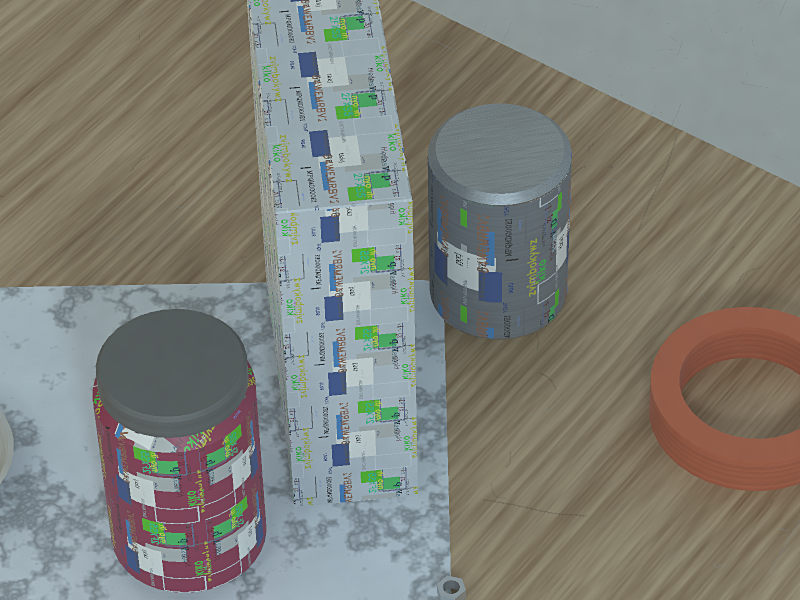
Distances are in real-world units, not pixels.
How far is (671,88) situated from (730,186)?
3.125 ft

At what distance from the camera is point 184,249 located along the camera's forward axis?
1724 millimetres

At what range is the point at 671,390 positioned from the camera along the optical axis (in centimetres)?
161.8

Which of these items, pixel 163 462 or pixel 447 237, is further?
pixel 447 237

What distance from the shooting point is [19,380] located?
5.446 ft

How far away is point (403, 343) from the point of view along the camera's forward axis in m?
1.516

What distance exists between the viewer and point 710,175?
175.6 cm

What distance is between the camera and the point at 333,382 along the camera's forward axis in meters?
1.531

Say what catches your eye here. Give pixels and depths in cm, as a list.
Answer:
- box [336, 247]: 146.2 cm
- can [499, 220]: 160.2 cm

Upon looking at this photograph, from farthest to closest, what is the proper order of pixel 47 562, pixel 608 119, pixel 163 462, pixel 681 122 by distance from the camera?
pixel 681 122
pixel 608 119
pixel 47 562
pixel 163 462

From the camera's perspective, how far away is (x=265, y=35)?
4.991 feet

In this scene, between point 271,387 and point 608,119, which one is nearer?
point 271,387

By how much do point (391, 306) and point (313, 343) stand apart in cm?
4.3

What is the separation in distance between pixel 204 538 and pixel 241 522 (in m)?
0.021

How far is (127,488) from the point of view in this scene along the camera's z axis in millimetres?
1508

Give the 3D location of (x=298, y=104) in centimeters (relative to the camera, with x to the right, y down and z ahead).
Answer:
(-4.8, -9.2, 148.8)

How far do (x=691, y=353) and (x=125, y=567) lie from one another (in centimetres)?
31.5

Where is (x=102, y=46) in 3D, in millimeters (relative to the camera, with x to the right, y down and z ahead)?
(-173, -148, 1835)
